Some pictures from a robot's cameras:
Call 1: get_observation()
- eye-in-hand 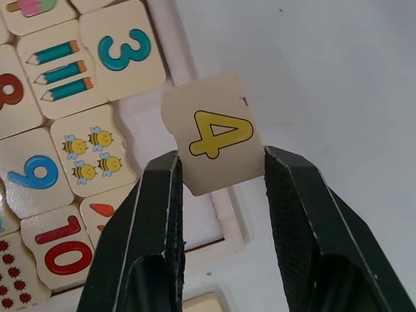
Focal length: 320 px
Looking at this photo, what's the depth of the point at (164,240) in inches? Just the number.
2.5

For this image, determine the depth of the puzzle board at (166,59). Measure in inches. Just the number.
5.1

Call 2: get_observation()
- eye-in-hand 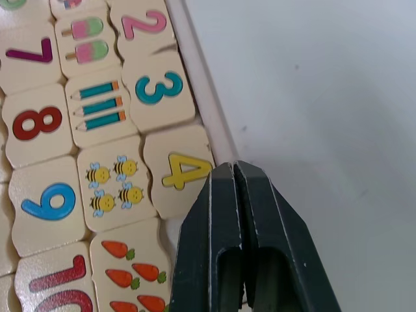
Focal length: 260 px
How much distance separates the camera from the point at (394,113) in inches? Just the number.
4.5

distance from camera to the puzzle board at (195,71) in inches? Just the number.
4.7

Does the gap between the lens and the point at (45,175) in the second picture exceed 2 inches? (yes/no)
Yes

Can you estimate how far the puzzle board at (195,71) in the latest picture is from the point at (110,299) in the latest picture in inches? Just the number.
4.0

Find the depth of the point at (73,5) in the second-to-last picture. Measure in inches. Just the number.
4.7

